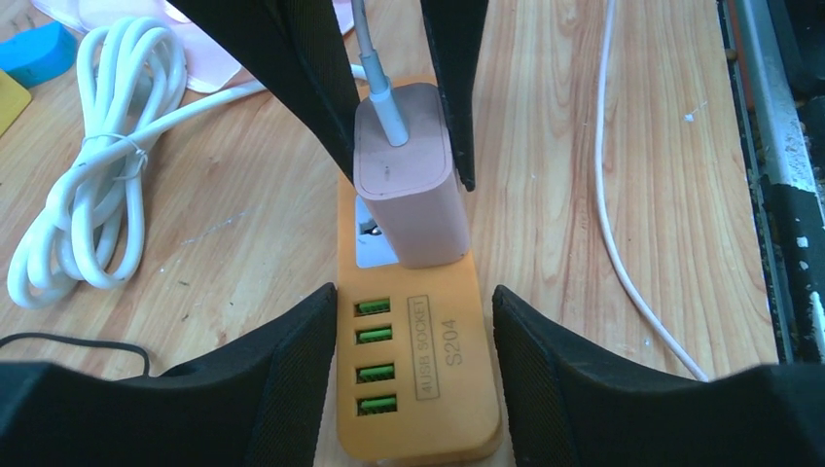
1. Could you tell me how far to the left or right the blue plug is from the fingers? Reply in plain English.
0.293 meters to the left to line up with the blue plug.
2. Is the gripper more to the left than the pink cloth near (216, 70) is?
No.
3. How far does the orange socket strip near (419, 409) sit from the gripper fingertips? Tell me briefly.
Something like 0.042 meters.
4. I need the approach-axis distance from the fingertips to the pink cloth. Tell me briefly.
Close to 0.176 meters.
5. Advance the TCP 0.3 meters along its approach direction: would it remain short of the blue plug?
No.
